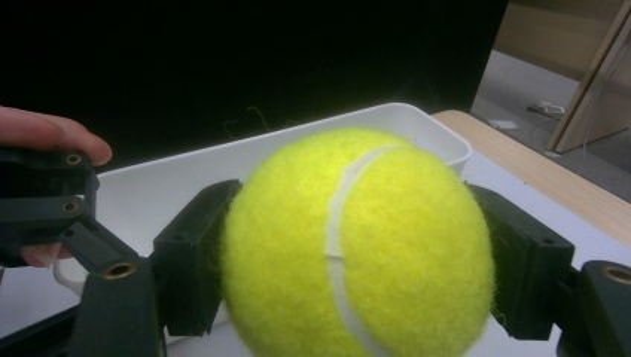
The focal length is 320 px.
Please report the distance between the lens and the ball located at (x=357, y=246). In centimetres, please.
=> 5.6 centimetres
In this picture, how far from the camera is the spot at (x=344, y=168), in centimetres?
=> 6.3 centimetres
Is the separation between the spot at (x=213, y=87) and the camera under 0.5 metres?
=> nope
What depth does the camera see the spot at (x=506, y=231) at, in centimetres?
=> 7.4 centimetres
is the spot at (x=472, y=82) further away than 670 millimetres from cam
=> yep
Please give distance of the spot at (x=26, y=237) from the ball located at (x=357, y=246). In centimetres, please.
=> 12.7 centimetres
